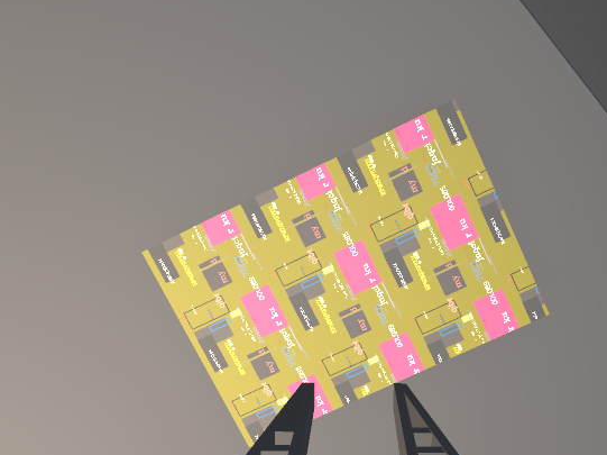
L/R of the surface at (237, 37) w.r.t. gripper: Left
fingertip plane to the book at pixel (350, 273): 23 centimeters
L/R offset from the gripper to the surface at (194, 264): Left by 11 centimeters
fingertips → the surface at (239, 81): 30 centimeters
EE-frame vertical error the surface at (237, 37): Up by 15 centimeters
